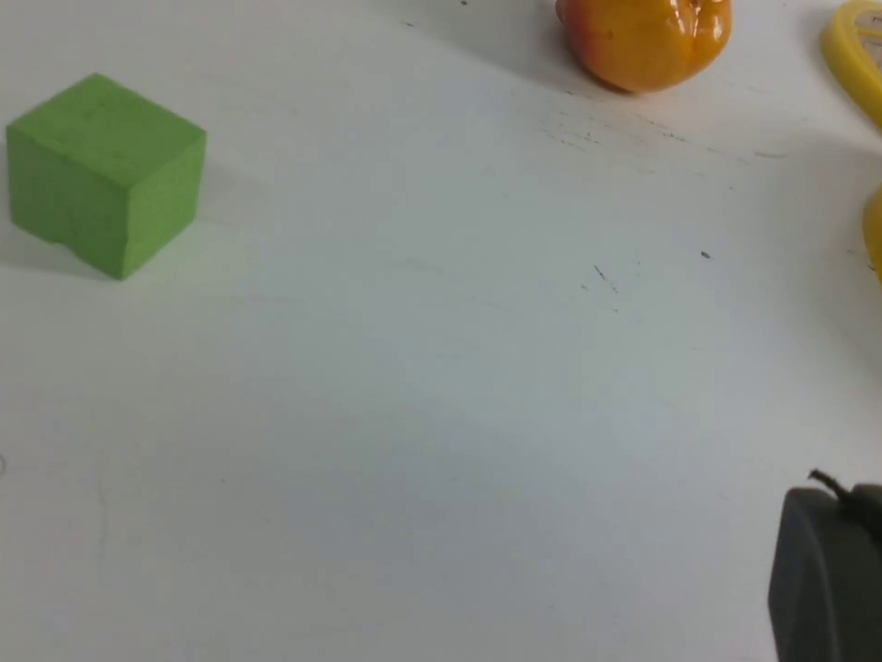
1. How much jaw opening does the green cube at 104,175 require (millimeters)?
55
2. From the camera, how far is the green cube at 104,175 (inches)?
8.2
